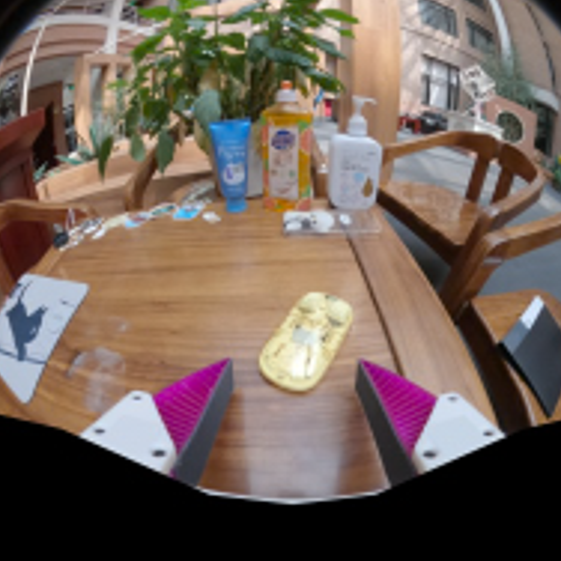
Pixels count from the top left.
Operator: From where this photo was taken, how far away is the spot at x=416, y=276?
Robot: 29.3 centimeters
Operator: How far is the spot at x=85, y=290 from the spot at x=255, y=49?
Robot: 67.5 centimeters
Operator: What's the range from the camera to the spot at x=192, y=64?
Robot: 53.7 centimeters
